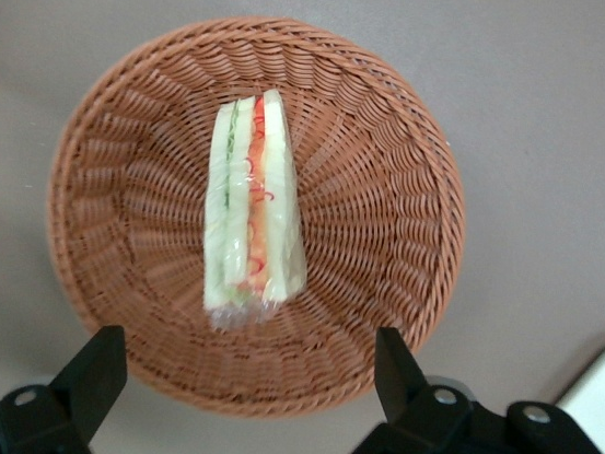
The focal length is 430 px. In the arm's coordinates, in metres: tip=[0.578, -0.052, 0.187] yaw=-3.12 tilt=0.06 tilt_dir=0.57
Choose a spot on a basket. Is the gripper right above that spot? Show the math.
Basket: pixel (381, 190)
Going straight down, the gripper lands at: (269, 266)
Offset right in the image ≈ 0.078 m
Offset up in the image ≈ 0.023 m
Image right, in the arm's axes = (cos(yaw), sin(yaw)) = (cos(-3.12), sin(-3.12)) = (-1.000, -0.022)
Image up, in the arm's axes = (-sin(yaw), cos(yaw)) = (0.022, -1.000)
Move = offset right × image right + offset up × image up = 0.078 × (-1.000, -0.022) + 0.023 × (0.022, -1.000) = (-0.077, -0.025) m
Target = tip + move = (0.578, -0.052) + (-0.077, -0.025) = (0.501, -0.077) m
Length of the move = √((-0.077)² + (-0.025)²) = 0.081 m
Lined up (within 0.02 m)? 0.081 ≥ 0.02, so no
